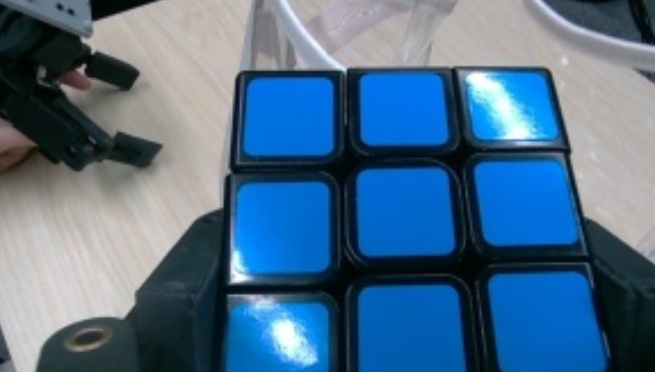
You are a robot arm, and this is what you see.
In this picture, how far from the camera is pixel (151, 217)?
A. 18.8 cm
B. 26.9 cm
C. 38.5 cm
C
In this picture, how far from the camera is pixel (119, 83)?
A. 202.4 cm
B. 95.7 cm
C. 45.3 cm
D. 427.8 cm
C
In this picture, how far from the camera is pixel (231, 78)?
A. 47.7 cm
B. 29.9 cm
A
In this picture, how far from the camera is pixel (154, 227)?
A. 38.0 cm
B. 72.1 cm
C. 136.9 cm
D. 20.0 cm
A
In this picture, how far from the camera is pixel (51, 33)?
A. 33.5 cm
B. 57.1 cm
A
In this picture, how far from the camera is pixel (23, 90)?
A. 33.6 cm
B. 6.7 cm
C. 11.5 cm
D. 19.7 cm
A
